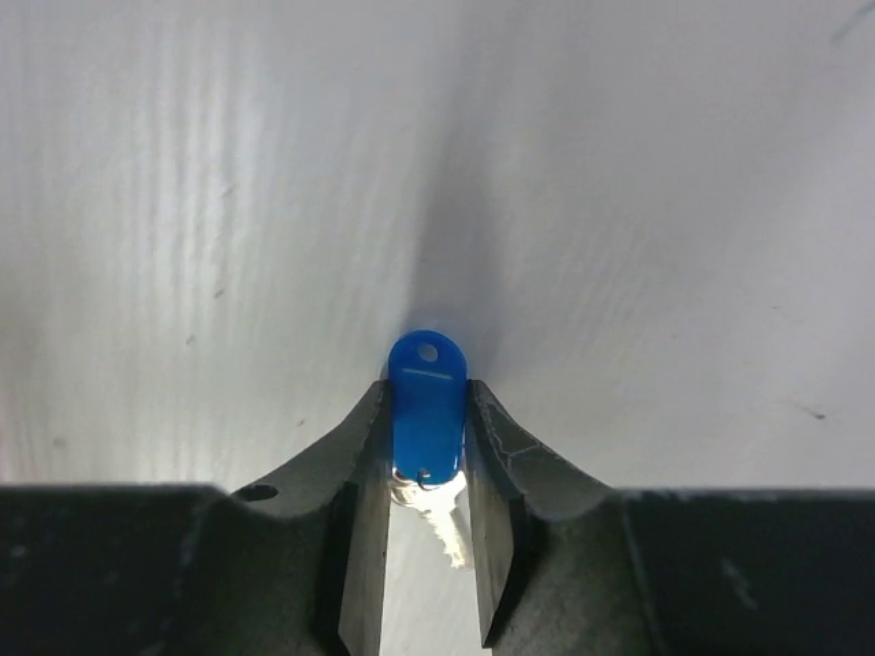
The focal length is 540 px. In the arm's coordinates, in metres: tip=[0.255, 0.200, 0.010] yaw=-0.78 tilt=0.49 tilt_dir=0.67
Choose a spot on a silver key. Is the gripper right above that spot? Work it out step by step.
Silver key: pixel (432, 502)
Where the gripper would land: (430, 390)
Error right in the image: about 0.001 m
Error up in the image: about -0.037 m
Image right, in the arm's axes = (cos(yaw), sin(yaw)) = (cos(-0.78), sin(-0.78)) = (0.711, -0.703)
Image up, in the arm's axes = (-sin(yaw), cos(yaw)) = (0.703, 0.711)
Move = error right * image right + error up * image up = 0.001 * (0.711, -0.703) + (-0.037) * (0.703, 0.711) = (-0.025, -0.027) m
New position = tip + move = (0.255, 0.200) + (-0.025, -0.027) = (0.230, 0.173) m
Distance to move = sqrt((-0.025)^2 + (-0.027)^2) = 0.037 m
Lined up (within 0.02 m)? 0.037 >= 0.02, so no
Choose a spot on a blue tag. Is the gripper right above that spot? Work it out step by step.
Blue tag: pixel (427, 365)
Where the gripper would land: (430, 390)
Error right in the image: about -0.001 m
Error up in the image: about 0.010 m
Image right, in the arm's axes = (cos(yaw), sin(yaw)) = (cos(-0.78), sin(-0.78)) = (0.711, -0.703)
Image up, in the arm's axes = (-sin(yaw), cos(yaw)) = (0.703, 0.711)
Move = error right * image right + error up * image up = -0.001 * (0.711, -0.703) + 0.010 * (0.703, 0.711) = (0.006, 0.008) m
New position = tip + move = (0.255, 0.200) + (0.006, 0.008) = (0.261, 0.208) m
Distance to move = sqrt(0.006^2 + 0.008^2) = 0.010 m
Lined up (within 0.02 m)? 0.010 < 0.02, so yes
